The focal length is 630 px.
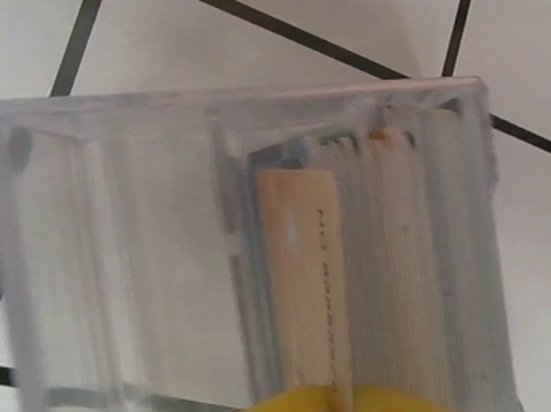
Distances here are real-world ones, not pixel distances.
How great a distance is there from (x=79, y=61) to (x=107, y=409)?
0.081 m

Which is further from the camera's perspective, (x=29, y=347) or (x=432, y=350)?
(x=432, y=350)

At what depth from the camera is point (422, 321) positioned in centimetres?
17.4

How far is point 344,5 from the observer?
17.3 cm

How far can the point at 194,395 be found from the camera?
0.155m

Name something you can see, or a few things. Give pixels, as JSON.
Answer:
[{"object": "clear tray", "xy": [104, 259]}, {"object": "pale peach card", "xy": [302, 275]}]

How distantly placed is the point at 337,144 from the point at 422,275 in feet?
0.145

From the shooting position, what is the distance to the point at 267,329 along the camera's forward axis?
15.8 centimetres

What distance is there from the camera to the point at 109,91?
0.152m

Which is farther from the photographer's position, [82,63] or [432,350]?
[432,350]

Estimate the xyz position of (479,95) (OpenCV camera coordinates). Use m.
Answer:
(0.061, -0.033, 0.183)

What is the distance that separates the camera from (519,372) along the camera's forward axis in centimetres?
19.6

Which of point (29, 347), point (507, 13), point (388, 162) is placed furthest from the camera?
point (507, 13)

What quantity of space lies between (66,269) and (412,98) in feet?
0.328

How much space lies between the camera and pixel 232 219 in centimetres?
15.7

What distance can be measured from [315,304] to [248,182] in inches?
2.43

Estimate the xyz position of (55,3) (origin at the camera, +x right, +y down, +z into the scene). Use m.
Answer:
(-0.050, -0.047, 0.148)

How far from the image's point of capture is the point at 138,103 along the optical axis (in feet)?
0.494
